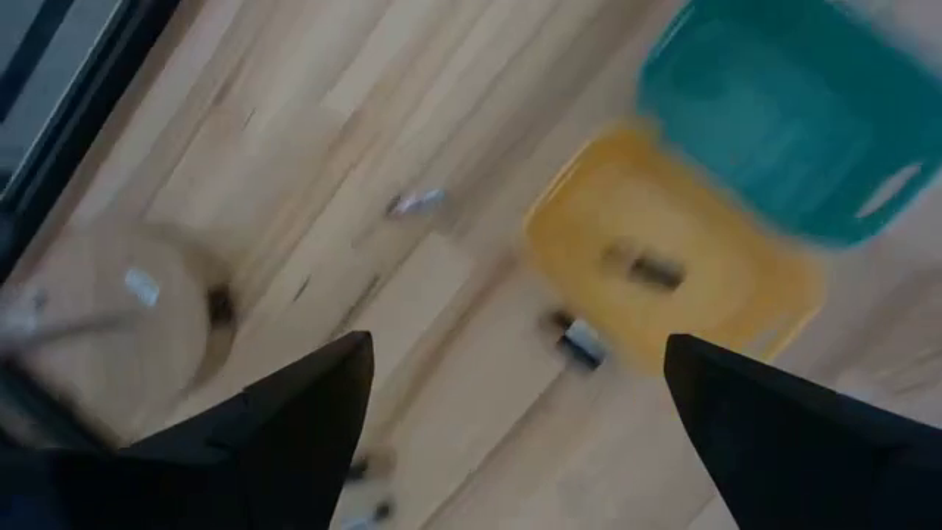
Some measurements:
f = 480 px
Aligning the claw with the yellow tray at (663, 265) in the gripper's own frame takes 115 millimeters to the right and 50 millimeters down.
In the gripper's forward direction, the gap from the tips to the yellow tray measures 203 millimeters.
